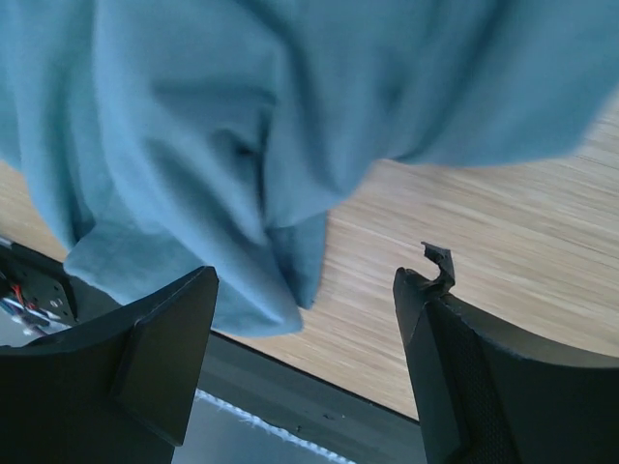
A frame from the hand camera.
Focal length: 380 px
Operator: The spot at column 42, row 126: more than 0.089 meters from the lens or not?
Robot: Yes
